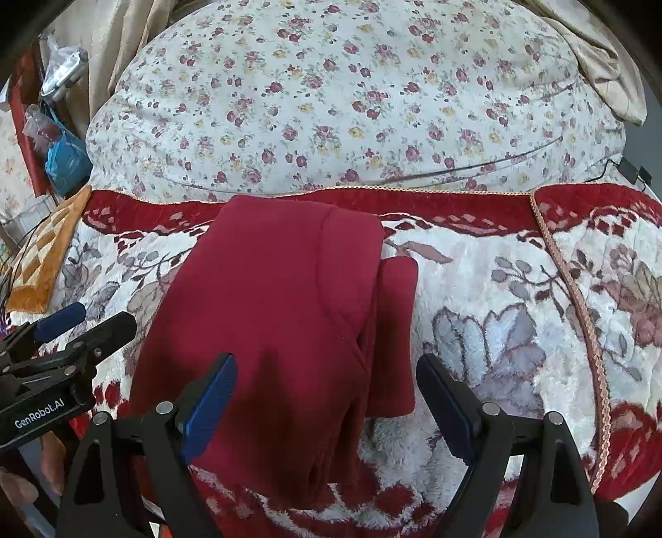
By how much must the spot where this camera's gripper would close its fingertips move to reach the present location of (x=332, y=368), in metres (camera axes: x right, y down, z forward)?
(0.002, 0.009, 0.004)

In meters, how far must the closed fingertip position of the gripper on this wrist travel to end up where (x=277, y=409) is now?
0.04

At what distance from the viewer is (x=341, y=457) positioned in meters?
0.12

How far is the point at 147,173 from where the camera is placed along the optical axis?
472 mm

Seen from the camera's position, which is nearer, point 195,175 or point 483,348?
point 483,348

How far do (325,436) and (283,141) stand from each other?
0.45 metres

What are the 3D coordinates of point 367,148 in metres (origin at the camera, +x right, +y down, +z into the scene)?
(0.070, -0.234, 0.388)

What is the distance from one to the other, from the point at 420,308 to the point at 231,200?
227 millimetres

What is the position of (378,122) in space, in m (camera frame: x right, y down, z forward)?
(0.090, -0.281, 0.368)

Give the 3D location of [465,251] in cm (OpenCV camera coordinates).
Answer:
(17.1, -4.1, 27.9)

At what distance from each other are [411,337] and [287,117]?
1.393 ft

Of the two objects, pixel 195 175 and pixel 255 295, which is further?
pixel 195 175

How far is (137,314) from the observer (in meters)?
0.26

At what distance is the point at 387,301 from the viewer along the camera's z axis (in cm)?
18.4

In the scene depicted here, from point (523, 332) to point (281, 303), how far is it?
218 millimetres

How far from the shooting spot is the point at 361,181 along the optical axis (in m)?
0.42

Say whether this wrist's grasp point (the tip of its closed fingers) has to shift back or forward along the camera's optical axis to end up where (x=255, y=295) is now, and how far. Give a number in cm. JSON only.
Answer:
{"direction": "forward", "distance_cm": 4.5}

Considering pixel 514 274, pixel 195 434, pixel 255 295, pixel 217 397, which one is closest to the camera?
pixel 195 434

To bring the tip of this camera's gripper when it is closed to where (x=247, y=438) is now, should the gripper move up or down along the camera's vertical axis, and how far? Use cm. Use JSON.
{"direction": "down", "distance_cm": 4.7}

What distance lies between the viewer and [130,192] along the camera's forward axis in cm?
49.9

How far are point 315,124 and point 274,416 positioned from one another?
0.44 m

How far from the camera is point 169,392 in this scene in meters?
0.14

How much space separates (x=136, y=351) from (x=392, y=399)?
0.871 feet

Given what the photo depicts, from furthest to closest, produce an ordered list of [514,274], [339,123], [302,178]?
[302,178]
[339,123]
[514,274]

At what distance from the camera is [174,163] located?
0.45 m

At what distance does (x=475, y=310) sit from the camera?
215 millimetres

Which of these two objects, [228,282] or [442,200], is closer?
[228,282]
